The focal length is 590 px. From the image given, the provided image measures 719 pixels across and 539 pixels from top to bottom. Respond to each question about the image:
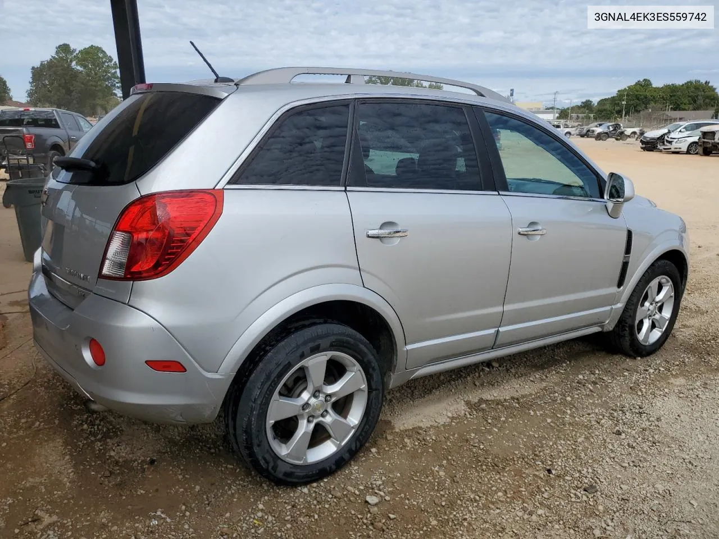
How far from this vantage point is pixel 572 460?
2943mm

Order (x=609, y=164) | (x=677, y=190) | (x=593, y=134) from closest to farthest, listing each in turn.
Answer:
(x=677, y=190) → (x=609, y=164) → (x=593, y=134)

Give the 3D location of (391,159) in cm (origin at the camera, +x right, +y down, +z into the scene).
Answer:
(16, -53, 284)

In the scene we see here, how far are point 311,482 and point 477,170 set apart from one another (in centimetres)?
178

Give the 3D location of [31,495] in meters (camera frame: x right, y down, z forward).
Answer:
(-1.41, 0.97, 2.53)

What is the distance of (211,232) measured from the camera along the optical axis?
7.25 ft

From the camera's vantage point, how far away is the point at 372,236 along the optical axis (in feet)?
8.57

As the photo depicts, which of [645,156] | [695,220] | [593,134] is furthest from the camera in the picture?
[593,134]

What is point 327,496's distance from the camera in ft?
8.63

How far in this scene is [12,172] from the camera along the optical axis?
1148 centimetres

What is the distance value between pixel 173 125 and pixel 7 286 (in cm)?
396

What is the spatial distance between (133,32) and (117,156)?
395cm

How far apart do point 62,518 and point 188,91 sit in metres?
1.84

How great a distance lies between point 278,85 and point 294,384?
1.34m

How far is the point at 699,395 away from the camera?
12.1 ft

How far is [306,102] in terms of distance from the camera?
2.59 meters

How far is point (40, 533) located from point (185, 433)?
0.85 m

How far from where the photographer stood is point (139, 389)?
223 cm

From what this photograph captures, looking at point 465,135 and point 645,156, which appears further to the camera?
point 645,156

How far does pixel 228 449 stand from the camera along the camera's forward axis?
2.94 meters

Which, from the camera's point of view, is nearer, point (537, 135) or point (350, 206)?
point (350, 206)

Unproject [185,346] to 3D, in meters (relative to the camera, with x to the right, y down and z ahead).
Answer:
(-0.65, 0.29, 2.20)

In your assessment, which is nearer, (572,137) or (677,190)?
(677,190)
